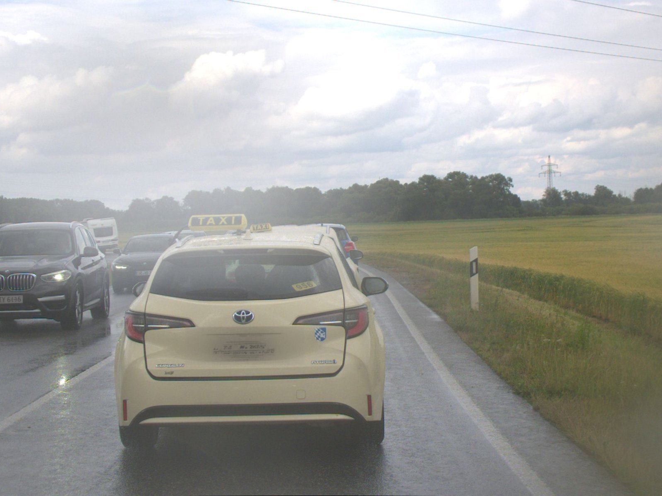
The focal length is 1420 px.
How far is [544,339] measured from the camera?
1701 cm

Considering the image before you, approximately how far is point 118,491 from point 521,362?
7179mm

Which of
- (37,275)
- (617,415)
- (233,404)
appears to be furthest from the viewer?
(37,275)

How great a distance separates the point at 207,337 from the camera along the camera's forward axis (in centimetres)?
841

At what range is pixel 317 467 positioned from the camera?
8769mm

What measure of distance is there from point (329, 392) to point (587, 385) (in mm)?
4520

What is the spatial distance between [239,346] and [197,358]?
26 cm

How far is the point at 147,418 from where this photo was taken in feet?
27.7

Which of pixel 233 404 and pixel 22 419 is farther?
pixel 22 419

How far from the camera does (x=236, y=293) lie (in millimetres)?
9220

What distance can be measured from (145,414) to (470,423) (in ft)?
10.1

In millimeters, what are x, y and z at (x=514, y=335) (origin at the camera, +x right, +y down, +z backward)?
(2315, 1092, -17966)

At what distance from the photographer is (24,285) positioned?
70.0ft

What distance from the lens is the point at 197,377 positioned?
8.40m

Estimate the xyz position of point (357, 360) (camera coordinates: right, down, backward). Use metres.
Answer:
(0.16, 0.66, -8.42)

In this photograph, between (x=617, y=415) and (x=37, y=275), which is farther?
(x=37, y=275)

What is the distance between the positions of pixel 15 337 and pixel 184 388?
12.3 meters

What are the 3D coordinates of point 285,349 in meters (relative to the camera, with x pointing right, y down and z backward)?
(-0.27, 0.60, -8.47)

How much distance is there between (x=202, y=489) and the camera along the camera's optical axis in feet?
27.2

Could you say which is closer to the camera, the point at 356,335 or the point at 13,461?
the point at 356,335

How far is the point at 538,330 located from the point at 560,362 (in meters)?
4.63

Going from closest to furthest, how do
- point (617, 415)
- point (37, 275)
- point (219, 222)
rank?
1. point (219, 222)
2. point (617, 415)
3. point (37, 275)

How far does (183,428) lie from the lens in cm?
839
